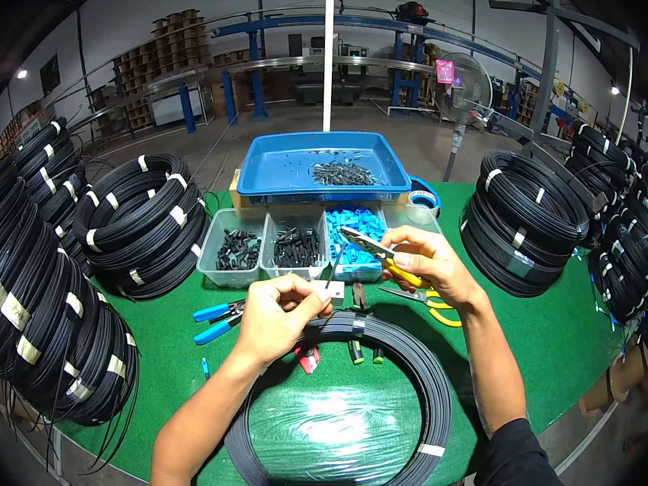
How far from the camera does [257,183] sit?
52.8 centimetres

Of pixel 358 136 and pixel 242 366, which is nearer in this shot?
pixel 242 366

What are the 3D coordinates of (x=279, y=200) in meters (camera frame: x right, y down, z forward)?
(-0.106, -0.100, 0.581)

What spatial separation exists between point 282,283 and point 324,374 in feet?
0.602

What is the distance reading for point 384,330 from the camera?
34.7 cm

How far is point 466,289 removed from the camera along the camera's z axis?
0.242 metres

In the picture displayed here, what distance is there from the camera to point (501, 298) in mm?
425

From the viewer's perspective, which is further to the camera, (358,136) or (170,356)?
(358,136)

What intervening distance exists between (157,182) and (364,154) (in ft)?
1.819

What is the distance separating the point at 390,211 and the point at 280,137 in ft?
1.171

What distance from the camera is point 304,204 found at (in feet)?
1.727

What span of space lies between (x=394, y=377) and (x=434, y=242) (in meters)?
0.223

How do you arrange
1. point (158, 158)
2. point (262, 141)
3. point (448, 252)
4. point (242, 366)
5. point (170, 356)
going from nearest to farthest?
1. point (242, 366)
2. point (448, 252)
3. point (170, 356)
4. point (158, 158)
5. point (262, 141)

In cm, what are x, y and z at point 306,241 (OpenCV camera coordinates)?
(-3.7, -0.4, 51.9)

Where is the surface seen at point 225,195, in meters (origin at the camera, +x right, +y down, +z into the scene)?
(-0.279, -0.136, 0.661)

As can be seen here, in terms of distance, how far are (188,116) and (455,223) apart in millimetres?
3857

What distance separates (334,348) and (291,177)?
375 mm

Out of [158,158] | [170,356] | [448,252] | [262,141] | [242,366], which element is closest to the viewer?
[242,366]

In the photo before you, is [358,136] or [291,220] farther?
[358,136]

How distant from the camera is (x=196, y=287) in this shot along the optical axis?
17.96 inches

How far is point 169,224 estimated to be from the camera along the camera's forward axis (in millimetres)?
393

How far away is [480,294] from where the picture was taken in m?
0.248

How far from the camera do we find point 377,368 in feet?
1.160
